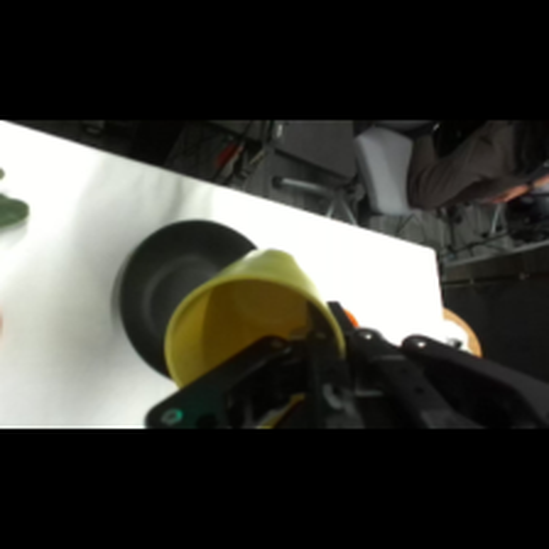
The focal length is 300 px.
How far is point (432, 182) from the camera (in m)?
1.113
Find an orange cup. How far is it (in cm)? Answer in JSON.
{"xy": [461, 332], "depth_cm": 88.4}
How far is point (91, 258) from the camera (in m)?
0.314
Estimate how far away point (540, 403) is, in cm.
8.5
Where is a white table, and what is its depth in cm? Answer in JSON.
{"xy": [74, 246], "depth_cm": 30.8}
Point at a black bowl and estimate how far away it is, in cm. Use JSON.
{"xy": [160, 275], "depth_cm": 33.9}
